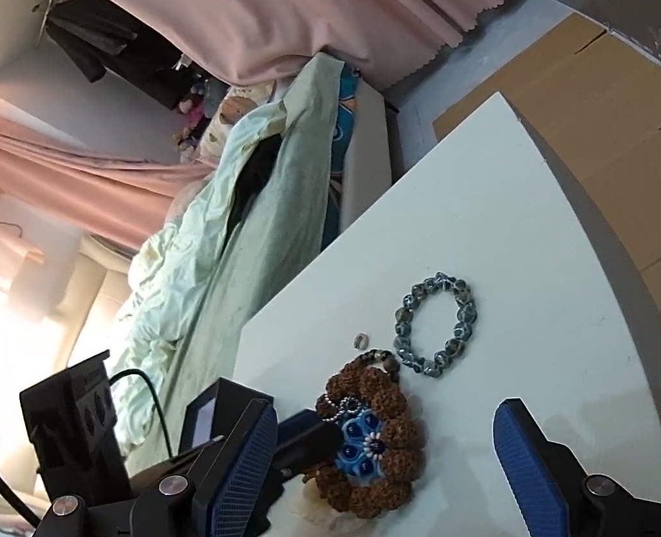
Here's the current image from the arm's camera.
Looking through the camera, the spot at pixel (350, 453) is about twenty-one centimetres away.
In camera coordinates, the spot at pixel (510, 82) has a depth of one hundred four centimetres.
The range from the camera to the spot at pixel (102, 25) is one hundred seventy centimetres.
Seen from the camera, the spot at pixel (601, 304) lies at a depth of fourteen centimetres.
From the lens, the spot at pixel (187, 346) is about eighty-six centimetres away.
